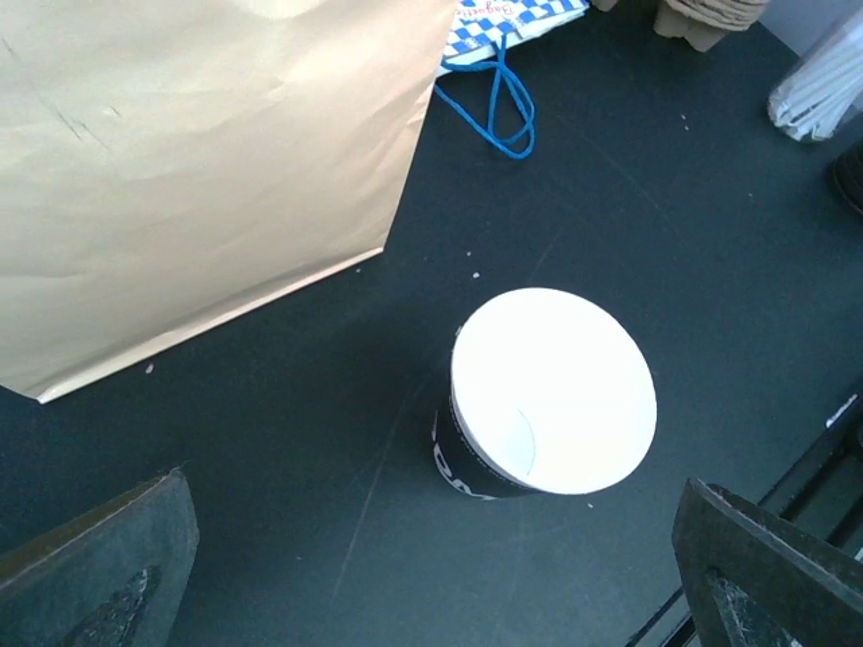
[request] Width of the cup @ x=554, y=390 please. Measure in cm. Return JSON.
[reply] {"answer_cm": 8.8}
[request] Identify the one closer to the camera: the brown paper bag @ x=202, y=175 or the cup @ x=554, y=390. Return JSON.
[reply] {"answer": "brown paper bag"}
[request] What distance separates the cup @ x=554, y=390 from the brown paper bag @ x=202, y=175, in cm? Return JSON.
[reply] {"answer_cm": 20.1}
